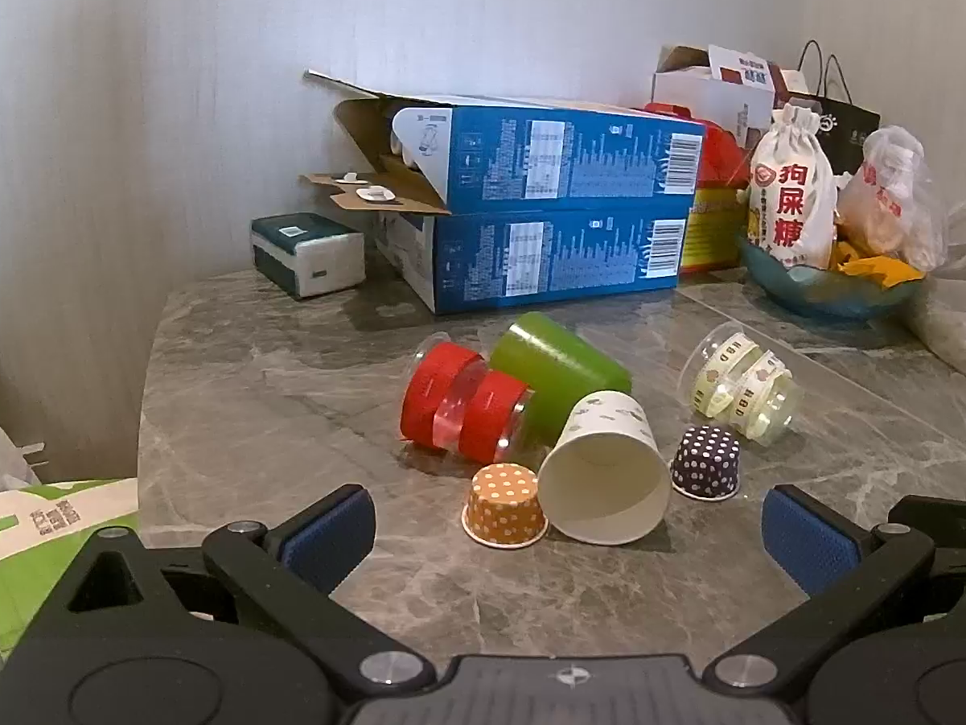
- To give the purple dotted cup located at 707,463 more sideways clearance from the tipped green cup located at 560,370, which way should the purple dotted cup located at 707,463 be slid in the image, left or right?
= right
- Which half of a non-mirrored copy of this photo contains the purple dotted cup located at 707,463, left or right?
= right
